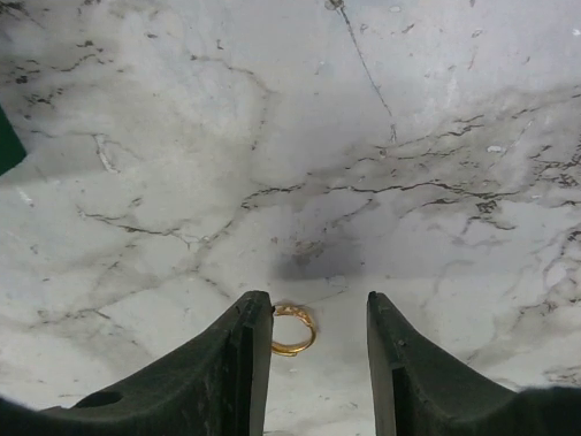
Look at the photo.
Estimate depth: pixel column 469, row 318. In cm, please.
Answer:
16.4 cm
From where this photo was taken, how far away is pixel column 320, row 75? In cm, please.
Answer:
13.0 cm
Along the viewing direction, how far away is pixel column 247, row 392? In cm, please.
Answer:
10.5 cm
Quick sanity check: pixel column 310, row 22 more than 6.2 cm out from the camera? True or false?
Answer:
true
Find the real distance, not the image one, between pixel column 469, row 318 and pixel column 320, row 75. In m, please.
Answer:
0.095 m
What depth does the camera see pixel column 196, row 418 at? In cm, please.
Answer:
7.1 cm
